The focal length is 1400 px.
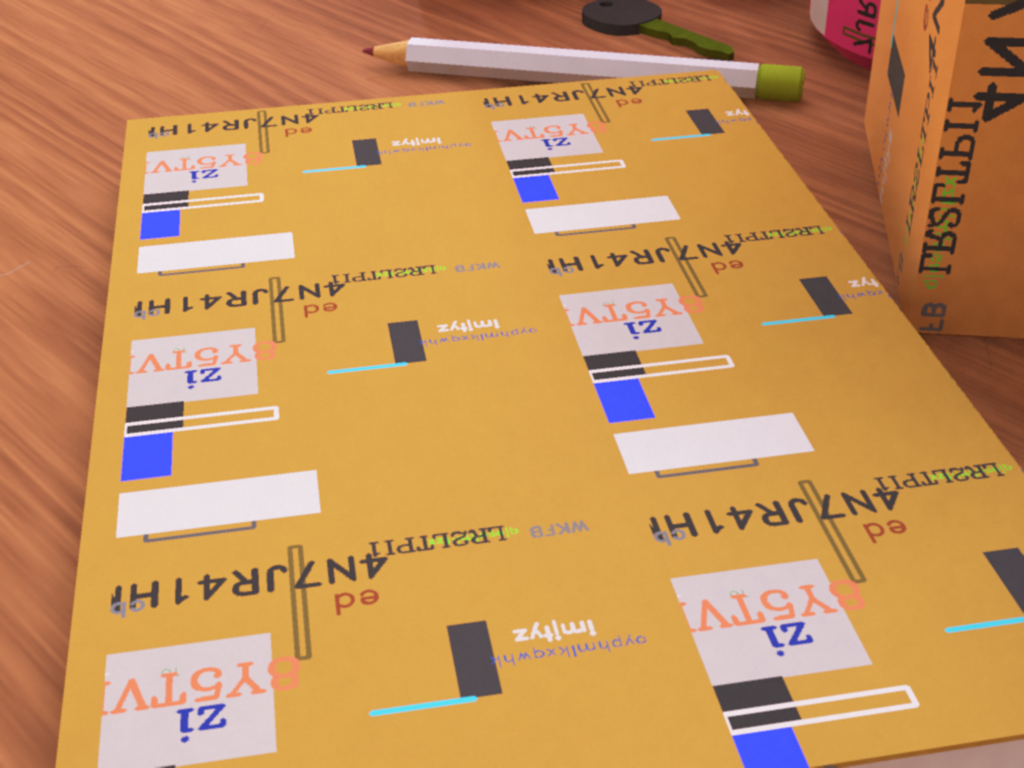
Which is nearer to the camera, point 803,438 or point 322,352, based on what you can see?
point 803,438

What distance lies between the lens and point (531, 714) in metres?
0.17

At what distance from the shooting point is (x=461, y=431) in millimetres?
221

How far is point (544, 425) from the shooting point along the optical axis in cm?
22.2

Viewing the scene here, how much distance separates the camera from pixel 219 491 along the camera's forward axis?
0.21 metres

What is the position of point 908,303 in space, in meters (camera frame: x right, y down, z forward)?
(0.076, -0.015, 0.269)

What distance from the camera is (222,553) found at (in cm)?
19.9

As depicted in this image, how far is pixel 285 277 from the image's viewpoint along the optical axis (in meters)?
0.26

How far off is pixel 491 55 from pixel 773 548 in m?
0.21

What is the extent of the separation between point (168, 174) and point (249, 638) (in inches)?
5.55

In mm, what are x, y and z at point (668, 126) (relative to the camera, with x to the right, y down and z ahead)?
(35, -57, 312)

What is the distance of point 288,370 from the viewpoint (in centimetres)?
23.6

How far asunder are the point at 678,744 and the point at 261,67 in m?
0.26

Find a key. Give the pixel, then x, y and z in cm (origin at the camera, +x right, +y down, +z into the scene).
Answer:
[648, 25], at (3.8, -10.1, 39.5)

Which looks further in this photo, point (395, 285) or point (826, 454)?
point (395, 285)

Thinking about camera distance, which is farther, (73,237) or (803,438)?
(73,237)

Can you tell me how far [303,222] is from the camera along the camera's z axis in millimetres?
278

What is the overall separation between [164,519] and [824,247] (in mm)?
135
